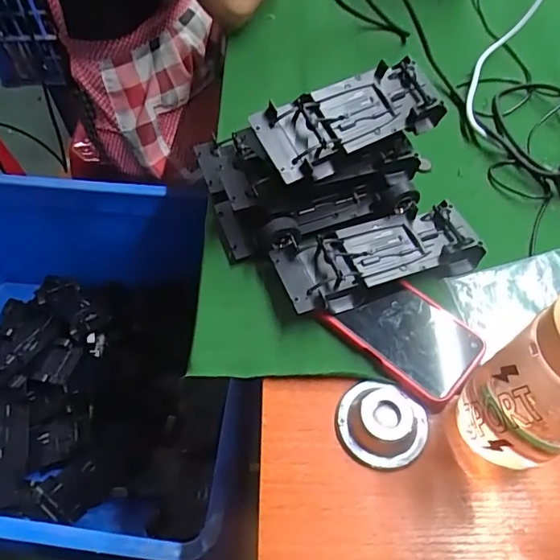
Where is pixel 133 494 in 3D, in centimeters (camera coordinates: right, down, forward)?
(-22.7, 33.4, 78.5)

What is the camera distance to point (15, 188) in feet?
2.637

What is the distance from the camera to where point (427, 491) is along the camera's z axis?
0.381 meters

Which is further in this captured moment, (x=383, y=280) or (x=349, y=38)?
(x=349, y=38)

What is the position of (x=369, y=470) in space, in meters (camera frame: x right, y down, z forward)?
(0.069, 0.147, 0.389)

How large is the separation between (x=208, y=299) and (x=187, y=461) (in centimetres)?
41.0

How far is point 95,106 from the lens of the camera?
0.803 m

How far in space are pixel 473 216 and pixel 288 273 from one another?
0.729 feet

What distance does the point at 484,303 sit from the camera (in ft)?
1.525

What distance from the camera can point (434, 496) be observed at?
0.380m

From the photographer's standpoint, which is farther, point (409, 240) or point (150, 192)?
point (150, 192)

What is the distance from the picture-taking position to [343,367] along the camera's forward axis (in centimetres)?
42.6

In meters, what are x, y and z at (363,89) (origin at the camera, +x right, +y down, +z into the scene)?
(0.079, -0.181, 0.480)

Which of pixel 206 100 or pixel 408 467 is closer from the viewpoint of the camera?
pixel 408 467

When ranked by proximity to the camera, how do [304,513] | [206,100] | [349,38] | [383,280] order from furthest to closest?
[206,100], [349,38], [383,280], [304,513]

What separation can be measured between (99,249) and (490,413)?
73.3 centimetres

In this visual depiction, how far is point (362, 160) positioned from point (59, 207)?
55.9 centimetres

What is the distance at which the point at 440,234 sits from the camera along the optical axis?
0.482 meters

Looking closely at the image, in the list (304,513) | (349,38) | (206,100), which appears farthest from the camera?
(206,100)

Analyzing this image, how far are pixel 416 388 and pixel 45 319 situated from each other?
729 millimetres

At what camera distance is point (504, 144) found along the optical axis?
568mm

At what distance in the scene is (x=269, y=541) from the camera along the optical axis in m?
0.357

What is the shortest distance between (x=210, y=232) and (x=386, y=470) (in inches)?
10.78
